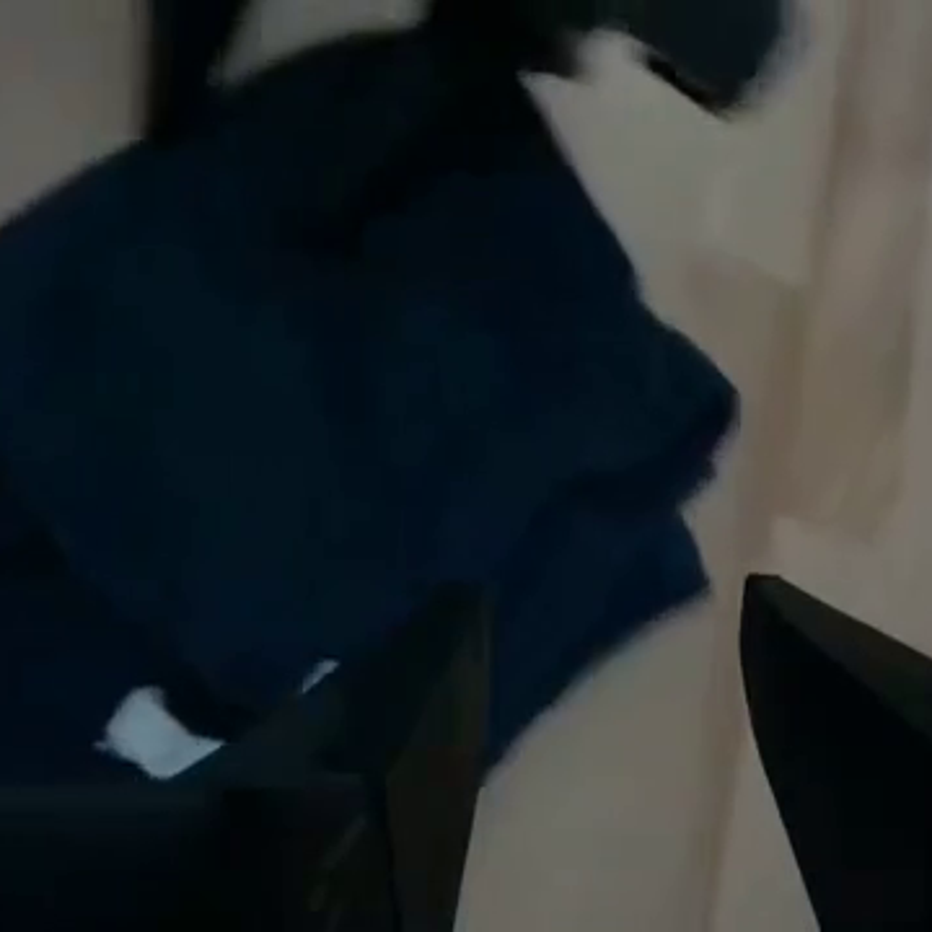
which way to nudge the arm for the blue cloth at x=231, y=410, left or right left
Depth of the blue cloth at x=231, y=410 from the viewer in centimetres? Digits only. 19.0
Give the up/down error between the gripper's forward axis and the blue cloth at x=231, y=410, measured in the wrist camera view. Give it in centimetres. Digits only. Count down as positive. -0.4
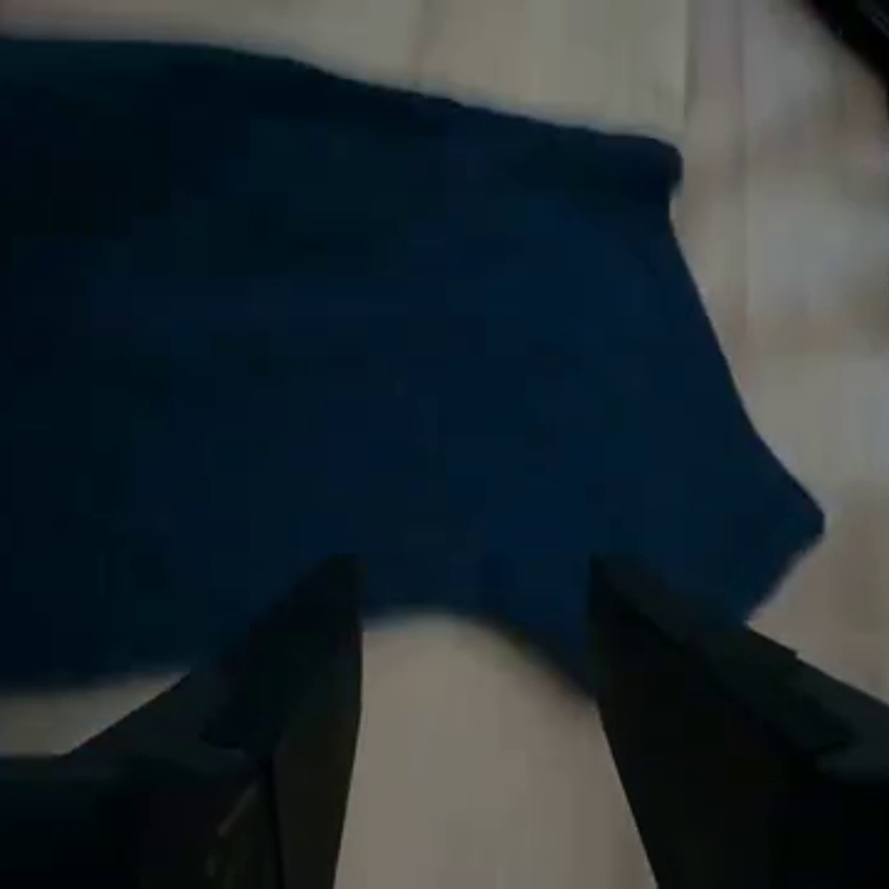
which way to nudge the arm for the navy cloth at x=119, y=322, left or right left
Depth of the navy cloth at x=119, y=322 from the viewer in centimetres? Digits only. 19.2
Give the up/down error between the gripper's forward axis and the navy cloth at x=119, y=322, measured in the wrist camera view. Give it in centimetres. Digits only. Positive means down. -1.9
